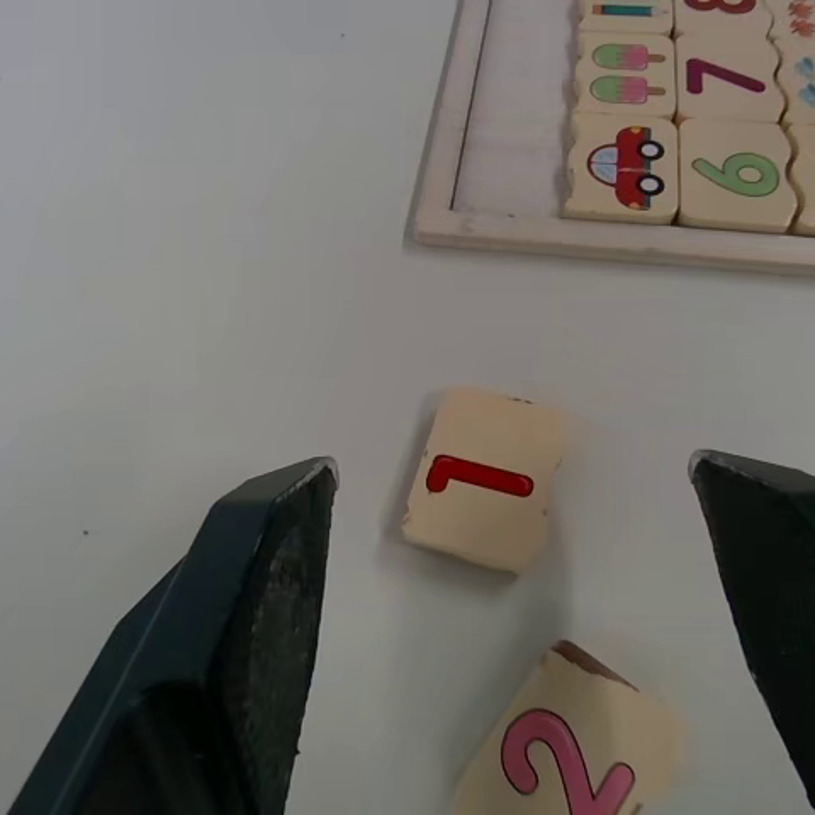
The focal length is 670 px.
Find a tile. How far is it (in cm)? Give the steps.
Location: (734, 162)
Edges: (681, 175), (786, 175)
Apparent size = 786 − 681 = 105 px
Physical size ≈ 2.7 cm
Depth = focal length × physical size ÷ apparent size = 670 × 2.7 ÷ 105 = 17.2 cm
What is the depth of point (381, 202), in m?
0.171
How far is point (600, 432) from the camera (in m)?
0.139
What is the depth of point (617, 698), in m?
0.113
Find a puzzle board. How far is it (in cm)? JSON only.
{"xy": [508, 162], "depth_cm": 17.4}
